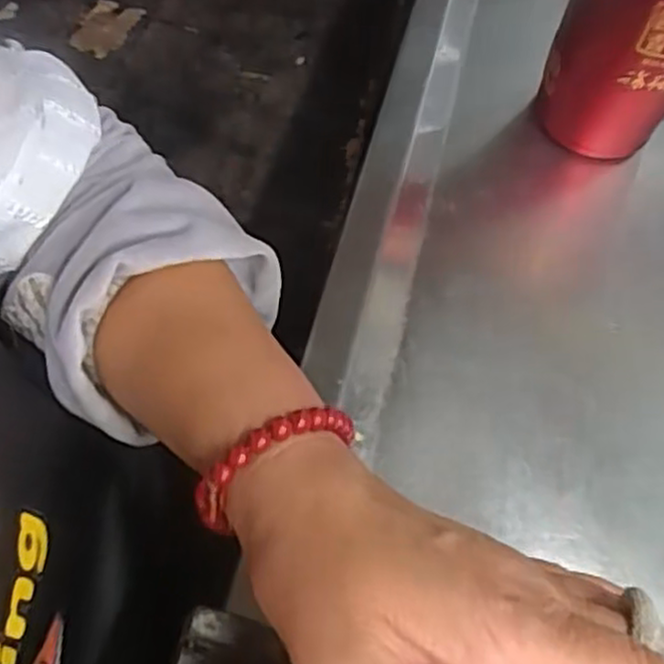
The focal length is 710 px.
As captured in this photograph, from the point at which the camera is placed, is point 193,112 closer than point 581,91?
No

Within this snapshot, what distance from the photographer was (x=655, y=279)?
40.5 centimetres

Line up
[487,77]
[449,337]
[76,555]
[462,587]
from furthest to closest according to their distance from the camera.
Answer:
[487,77] > [449,337] > [76,555] > [462,587]

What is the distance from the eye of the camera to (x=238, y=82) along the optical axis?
674mm

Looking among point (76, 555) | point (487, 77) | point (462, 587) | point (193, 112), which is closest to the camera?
point (462, 587)

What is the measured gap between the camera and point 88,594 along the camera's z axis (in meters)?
0.35

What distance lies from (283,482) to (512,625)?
0.246 ft

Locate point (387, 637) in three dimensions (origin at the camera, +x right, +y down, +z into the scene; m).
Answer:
(0.014, 0.074, 0.198)

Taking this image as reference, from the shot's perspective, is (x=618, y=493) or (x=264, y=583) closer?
(x=264, y=583)

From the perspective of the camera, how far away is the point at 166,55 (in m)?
0.69

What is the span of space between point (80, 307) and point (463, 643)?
17.4cm

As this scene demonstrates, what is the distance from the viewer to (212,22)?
72.2 cm

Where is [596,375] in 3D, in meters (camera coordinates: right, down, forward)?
(0.135, 0.018, 0.368)

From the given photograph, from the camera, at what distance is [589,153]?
426 millimetres

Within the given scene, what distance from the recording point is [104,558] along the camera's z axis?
36.7 centimetres

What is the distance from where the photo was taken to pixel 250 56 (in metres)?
0.69

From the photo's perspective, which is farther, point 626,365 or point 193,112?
point 193,112

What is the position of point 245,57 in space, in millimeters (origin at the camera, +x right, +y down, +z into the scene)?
(-89, -285, 691)

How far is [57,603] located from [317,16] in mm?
634

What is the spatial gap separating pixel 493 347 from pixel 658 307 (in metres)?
0.10

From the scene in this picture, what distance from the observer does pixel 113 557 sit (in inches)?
14.84

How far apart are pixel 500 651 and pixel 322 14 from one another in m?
0.70

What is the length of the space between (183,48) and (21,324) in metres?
0.47
